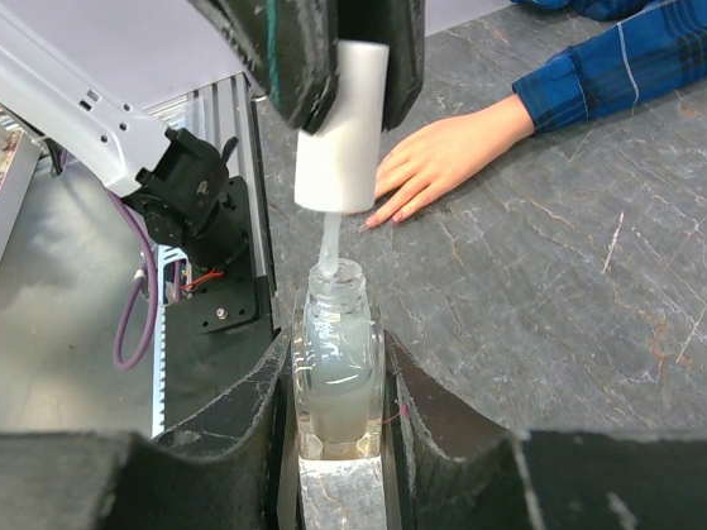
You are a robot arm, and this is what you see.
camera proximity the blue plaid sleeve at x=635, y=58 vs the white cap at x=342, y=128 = The white cap.
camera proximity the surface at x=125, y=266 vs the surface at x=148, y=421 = The surface at x=148, y=421.
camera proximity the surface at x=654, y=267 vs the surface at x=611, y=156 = The surface at x=654, y=267.
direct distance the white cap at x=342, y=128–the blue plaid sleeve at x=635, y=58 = 0.490 metres.
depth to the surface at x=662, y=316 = 0.389 metres.
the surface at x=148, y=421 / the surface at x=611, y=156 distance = 0.510 metres.
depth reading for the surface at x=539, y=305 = 0.420 metres.
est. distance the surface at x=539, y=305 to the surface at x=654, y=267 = 0.099 metres.
